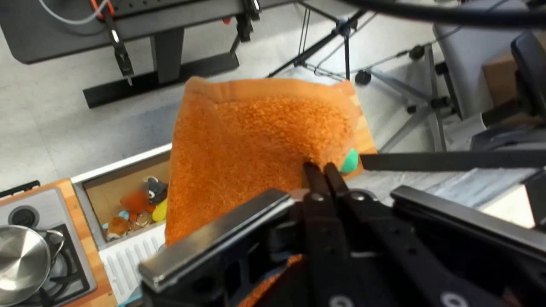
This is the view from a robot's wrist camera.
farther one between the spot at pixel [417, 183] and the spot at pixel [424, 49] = spot at pixel [424, 49]
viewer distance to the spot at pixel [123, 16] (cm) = 54.6
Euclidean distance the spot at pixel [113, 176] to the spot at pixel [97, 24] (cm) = 31.9
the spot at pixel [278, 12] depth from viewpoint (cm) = 140.0
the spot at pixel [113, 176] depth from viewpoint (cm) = 69.5
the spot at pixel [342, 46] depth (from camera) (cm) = 148.9
